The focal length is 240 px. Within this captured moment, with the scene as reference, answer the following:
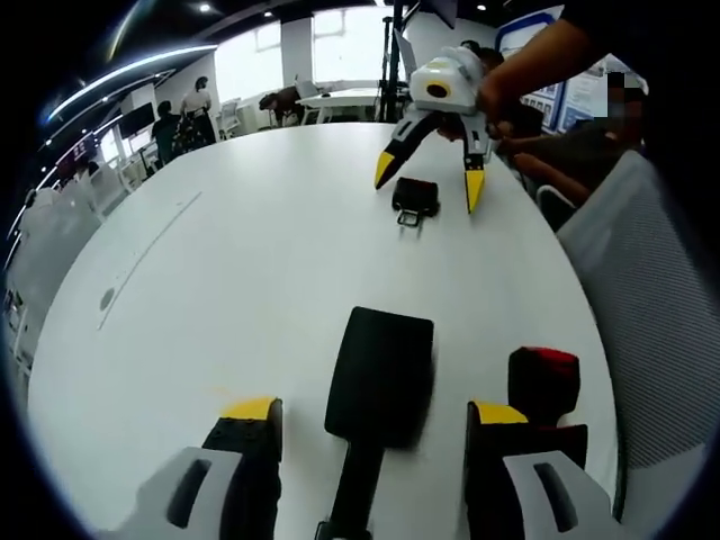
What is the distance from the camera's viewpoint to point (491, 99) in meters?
0.196

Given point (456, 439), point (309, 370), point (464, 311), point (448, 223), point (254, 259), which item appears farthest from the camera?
point (448, 223)

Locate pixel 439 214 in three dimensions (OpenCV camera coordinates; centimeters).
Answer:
(7.8, -7.8, 25.0)

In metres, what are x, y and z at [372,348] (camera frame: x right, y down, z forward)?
(0.002, 0.033, 0.122)

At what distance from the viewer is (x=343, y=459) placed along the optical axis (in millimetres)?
108

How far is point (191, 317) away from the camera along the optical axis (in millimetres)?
161

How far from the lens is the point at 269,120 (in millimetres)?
3263

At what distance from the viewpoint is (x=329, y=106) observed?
1.625 metres

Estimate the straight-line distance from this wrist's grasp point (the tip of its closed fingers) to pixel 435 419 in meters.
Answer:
0.043

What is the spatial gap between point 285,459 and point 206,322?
0.123m

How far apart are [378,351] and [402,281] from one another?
0.262 feet

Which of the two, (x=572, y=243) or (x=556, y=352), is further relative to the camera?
(x=572, y=243)

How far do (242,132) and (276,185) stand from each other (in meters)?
4.479

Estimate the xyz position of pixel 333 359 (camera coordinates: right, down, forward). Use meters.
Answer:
(-0.023, 0.048, 0.147)

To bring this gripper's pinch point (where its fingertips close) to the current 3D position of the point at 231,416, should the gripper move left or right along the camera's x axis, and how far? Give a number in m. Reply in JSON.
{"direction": "left", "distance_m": 0.062}

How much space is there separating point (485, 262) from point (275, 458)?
218 millimetres

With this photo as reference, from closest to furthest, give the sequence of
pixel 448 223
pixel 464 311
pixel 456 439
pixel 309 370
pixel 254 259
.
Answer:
pixel 456 439 → pixel 309 370 → pixel 464 311 → pixel 254 259 → pixel 448 223

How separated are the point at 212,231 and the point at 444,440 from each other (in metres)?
0.304

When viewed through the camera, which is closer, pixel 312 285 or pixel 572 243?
pixel 312 285

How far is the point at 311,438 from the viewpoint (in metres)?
0.115

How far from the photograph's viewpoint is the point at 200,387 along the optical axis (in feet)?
0.414

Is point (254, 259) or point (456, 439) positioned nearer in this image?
point (456, 439)

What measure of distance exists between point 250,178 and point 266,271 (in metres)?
0.226

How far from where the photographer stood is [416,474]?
102mm

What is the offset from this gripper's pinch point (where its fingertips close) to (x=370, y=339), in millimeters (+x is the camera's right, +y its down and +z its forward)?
(-3, -29, 10)

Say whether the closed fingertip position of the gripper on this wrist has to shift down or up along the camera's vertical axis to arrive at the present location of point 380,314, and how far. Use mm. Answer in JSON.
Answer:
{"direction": "up", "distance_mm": 41}

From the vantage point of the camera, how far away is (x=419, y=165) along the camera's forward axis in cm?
34.8
